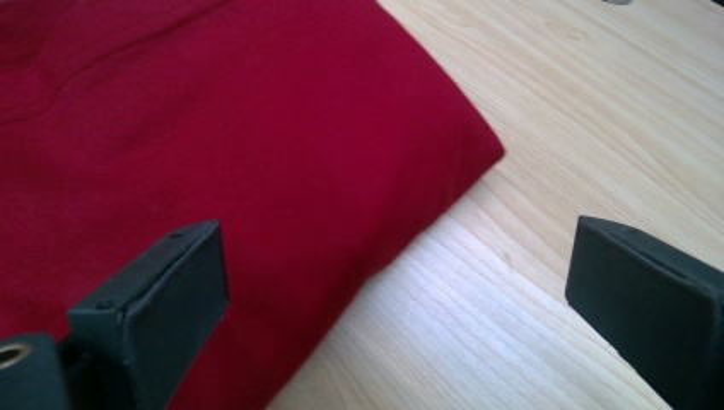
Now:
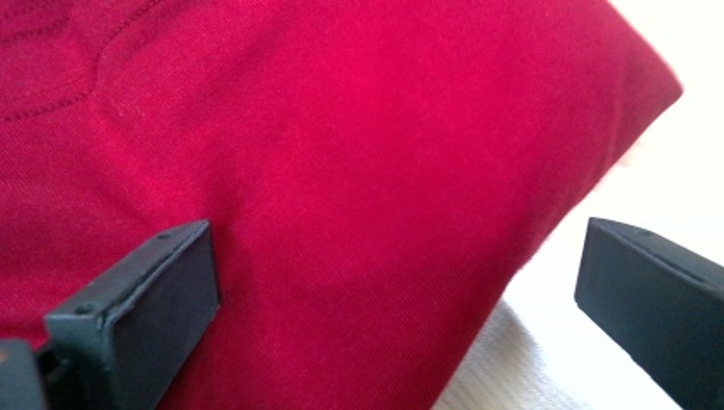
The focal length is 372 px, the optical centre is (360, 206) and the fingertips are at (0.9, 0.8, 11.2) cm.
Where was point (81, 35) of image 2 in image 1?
[46, 69]
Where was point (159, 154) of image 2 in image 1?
[105, 167]
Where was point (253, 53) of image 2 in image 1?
[192, 96]
